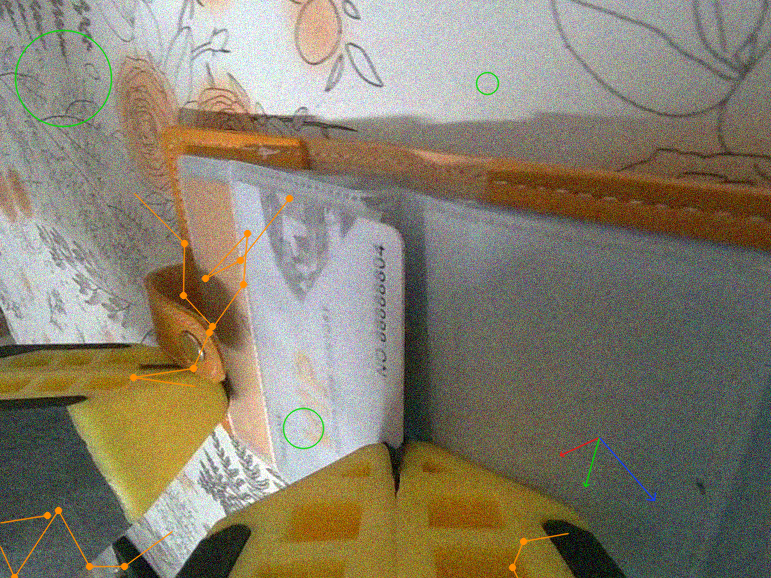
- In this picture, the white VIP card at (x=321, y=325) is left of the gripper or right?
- Left, no doubt.
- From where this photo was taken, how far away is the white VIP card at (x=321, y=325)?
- It's roughly 9 cm from the lens.
